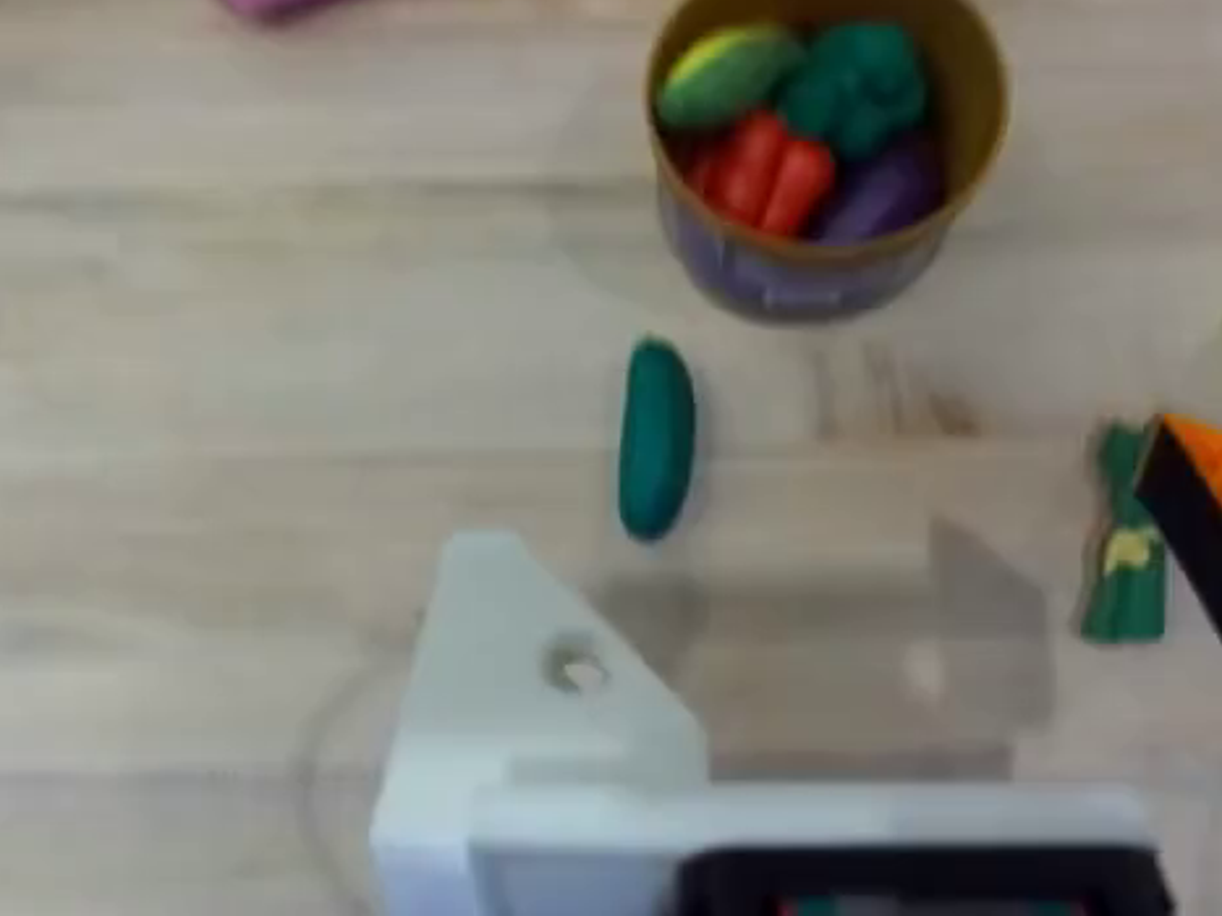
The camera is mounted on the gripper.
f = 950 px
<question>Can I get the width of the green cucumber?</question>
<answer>The green cucumber: about 33 mm.</answer>
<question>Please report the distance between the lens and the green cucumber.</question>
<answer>It's 407 mm away.</answer>
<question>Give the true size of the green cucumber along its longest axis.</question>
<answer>close to 88 mm</answer>
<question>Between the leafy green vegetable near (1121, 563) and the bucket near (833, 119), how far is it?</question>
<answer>Around 223 mm, point to point.</answer>
